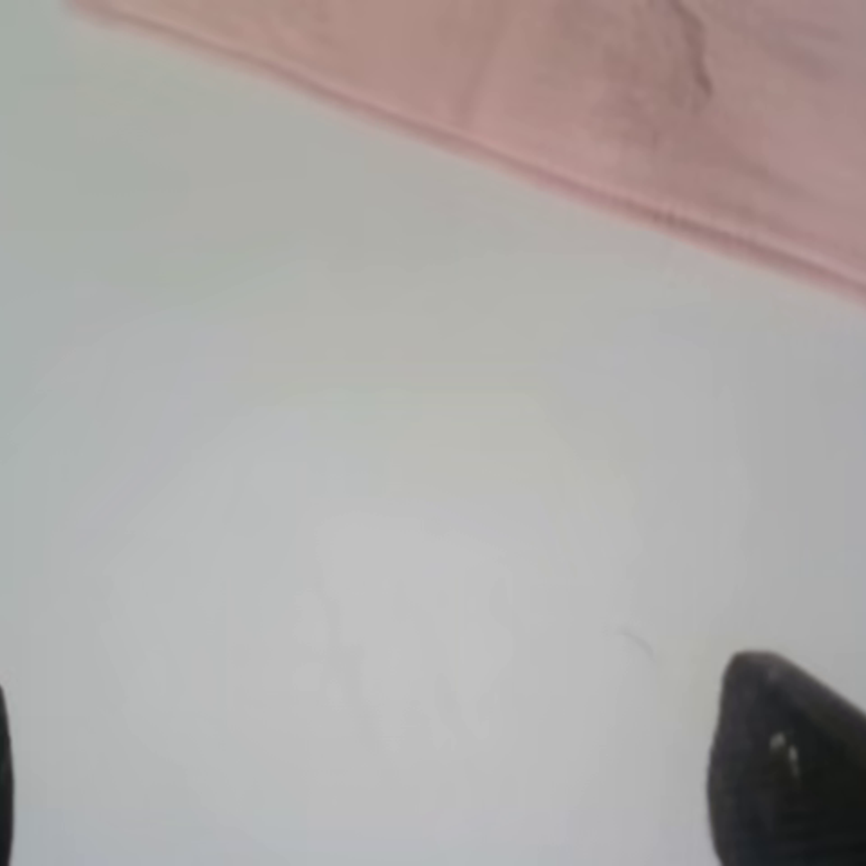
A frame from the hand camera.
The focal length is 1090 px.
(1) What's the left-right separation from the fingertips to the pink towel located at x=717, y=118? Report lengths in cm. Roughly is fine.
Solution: Right 9 cm
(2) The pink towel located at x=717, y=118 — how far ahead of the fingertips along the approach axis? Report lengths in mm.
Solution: 164 mm
